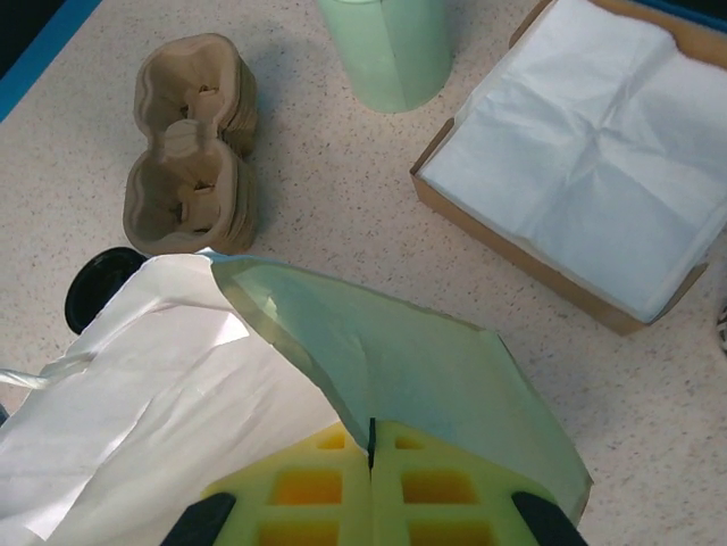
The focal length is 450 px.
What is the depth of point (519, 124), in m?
0.360
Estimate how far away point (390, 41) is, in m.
0.352
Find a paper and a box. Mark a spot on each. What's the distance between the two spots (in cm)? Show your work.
Paper: at (584, 152), depth: about 34.1 cm
Box: at (702, 44), depth: about 33.4 cm
Difference across the image: about 11.8 cm
Depth difference = 34.1 - 33.4 = 0.7 cm
Total distance = sqrt(difference across the image^2 + depth difference^2) = sqrt(11.8^2 + 0.7^2) = 11.8 cm
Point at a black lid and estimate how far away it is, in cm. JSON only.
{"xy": [109, 270], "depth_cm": 43.1}
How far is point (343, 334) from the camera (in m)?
0.104
